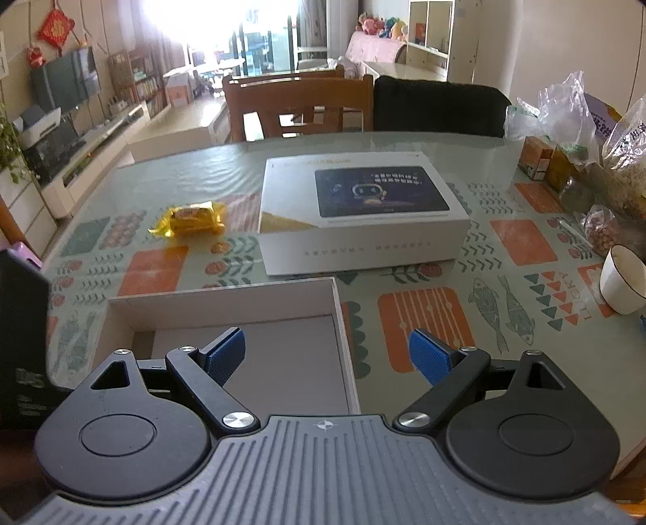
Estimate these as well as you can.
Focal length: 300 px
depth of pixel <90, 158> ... 203.7 centimeters
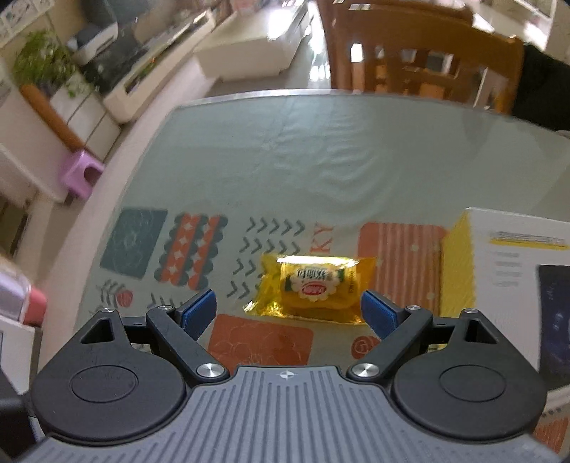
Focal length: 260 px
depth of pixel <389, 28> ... 42.0 centimeters
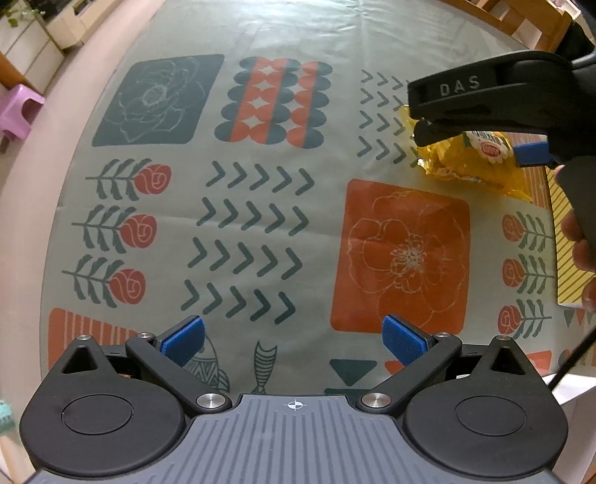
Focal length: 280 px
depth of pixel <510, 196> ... 18.7 centimeters
